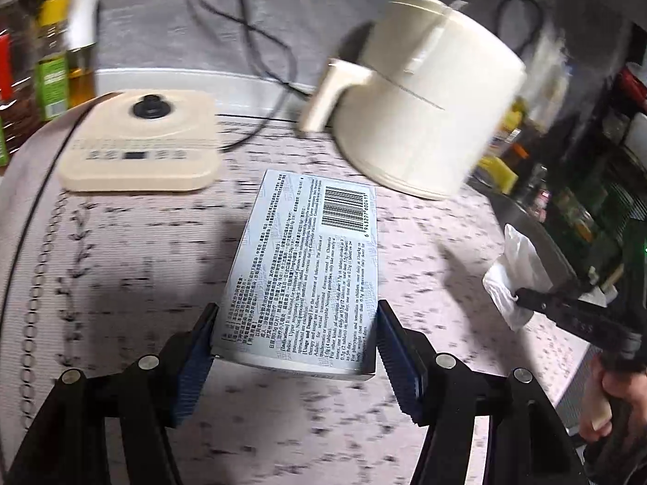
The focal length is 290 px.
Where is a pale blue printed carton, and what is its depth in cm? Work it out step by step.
Location: (305, 276)
Edges: (232, 263), (377, 285)
Apparent size = √((377 - 232)² + (285 - 263)²) = 147 px
True size ≈ 6.3 cm
Distance from the camera = focal length × true size / apparent size = 290 × 6.3 / 147 = 12.4 cm
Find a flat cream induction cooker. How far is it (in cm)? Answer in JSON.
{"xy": [141, 150], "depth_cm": 24.2}
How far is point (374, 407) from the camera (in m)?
0.17
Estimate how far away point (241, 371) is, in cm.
16.4
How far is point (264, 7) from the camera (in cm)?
32.7
